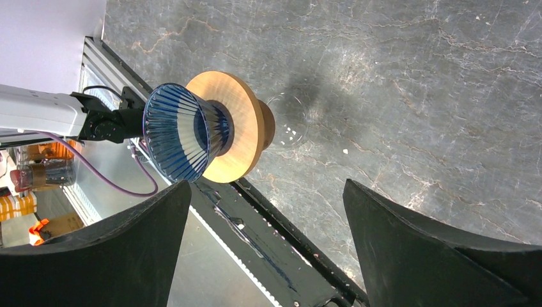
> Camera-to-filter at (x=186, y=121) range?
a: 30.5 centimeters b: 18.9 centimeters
a: 30.5 centimeters
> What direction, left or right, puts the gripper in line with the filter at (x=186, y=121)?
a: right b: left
b: left
